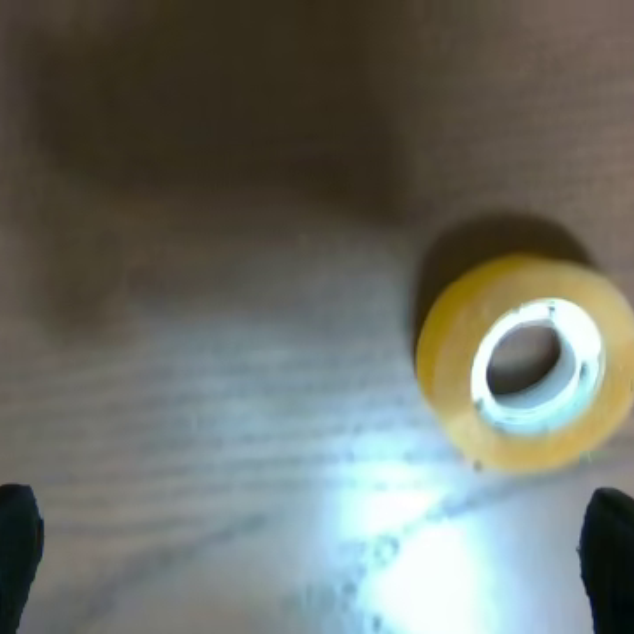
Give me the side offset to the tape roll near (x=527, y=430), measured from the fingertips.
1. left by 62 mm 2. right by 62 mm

2

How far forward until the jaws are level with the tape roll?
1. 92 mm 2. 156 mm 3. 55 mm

3

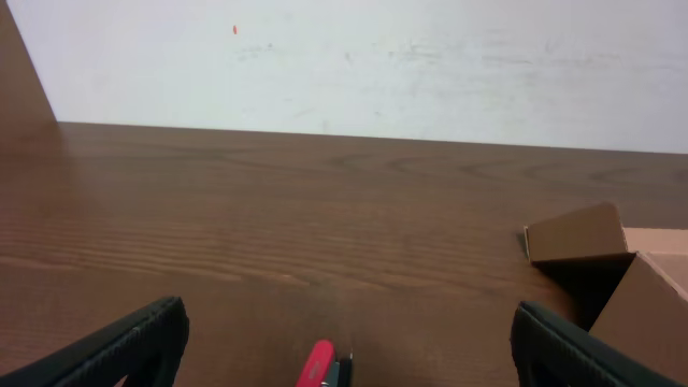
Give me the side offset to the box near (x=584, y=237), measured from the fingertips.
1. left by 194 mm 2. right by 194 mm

2

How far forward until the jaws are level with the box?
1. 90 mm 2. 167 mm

2

